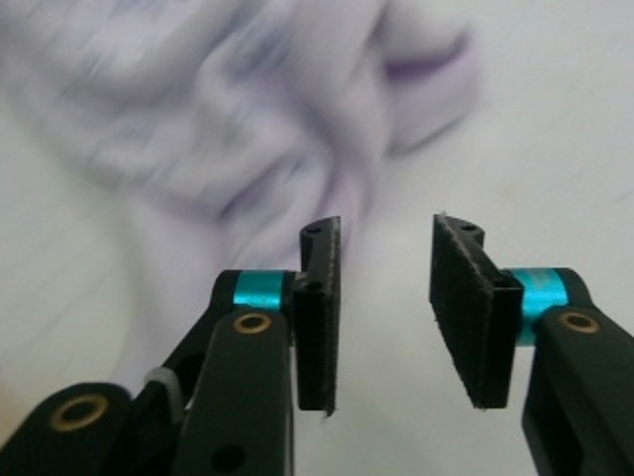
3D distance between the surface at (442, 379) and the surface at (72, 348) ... 15 centimetres
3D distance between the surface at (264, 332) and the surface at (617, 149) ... 24 centimetres
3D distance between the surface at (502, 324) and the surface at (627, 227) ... 16 centimetres
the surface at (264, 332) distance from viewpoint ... 7 centimetres
